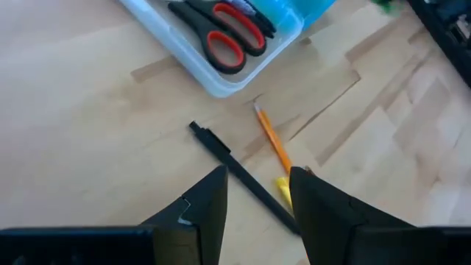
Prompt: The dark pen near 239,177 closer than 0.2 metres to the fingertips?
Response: Yes.

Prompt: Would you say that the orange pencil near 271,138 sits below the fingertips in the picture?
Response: No.

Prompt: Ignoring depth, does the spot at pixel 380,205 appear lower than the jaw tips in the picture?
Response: Yes.

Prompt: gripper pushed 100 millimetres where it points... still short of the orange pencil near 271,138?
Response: Yes.

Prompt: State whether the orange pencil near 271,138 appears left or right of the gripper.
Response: Right.

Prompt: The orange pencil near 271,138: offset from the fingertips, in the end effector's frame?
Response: 0.024 metres right, 0.030 metres down, 0.127 metres forward.

